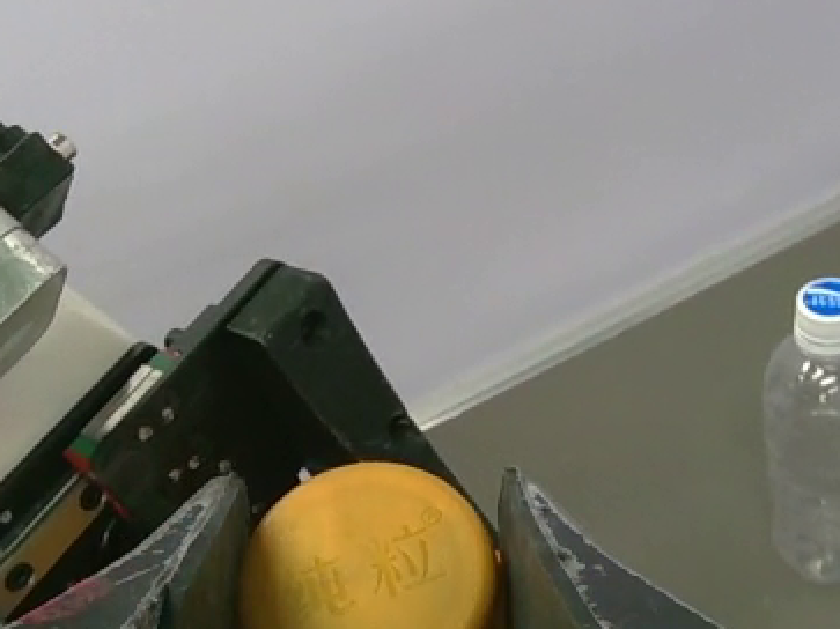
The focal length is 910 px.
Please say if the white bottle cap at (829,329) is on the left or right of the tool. right
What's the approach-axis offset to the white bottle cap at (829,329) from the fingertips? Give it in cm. 20.3
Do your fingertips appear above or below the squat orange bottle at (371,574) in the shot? above
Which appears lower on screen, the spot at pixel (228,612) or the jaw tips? the spot at pixel (228,612)
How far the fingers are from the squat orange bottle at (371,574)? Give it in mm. 22
